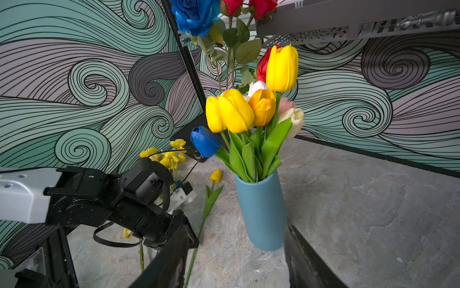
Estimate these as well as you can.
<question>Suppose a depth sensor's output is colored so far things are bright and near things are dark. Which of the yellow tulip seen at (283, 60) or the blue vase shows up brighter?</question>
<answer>The blue vase</answer>
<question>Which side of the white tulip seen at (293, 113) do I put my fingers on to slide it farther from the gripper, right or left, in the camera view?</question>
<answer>Left</answer>
